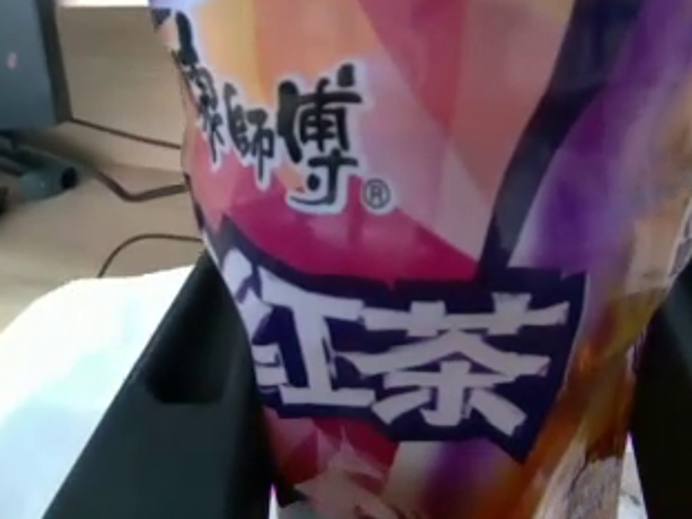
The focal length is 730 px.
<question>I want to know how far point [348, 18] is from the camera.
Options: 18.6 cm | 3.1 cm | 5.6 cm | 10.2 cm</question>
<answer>5.6 cm</answer>
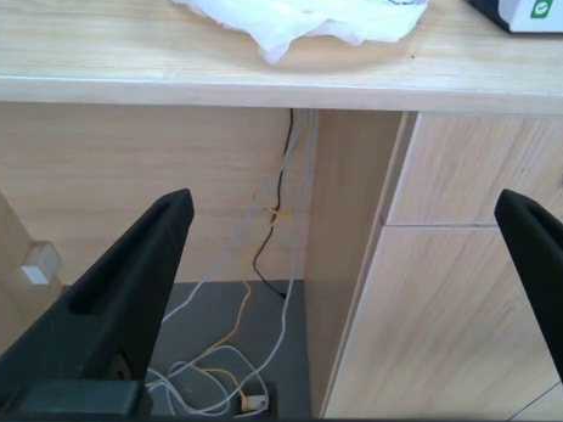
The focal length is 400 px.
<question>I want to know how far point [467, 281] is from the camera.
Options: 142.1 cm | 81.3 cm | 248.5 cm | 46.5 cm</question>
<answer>46.5 cm</answer>
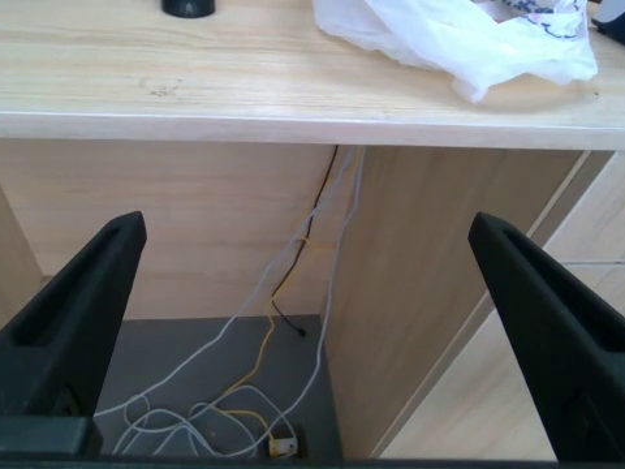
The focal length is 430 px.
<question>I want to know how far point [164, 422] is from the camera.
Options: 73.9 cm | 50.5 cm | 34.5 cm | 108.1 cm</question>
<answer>108.1 cm</answer>
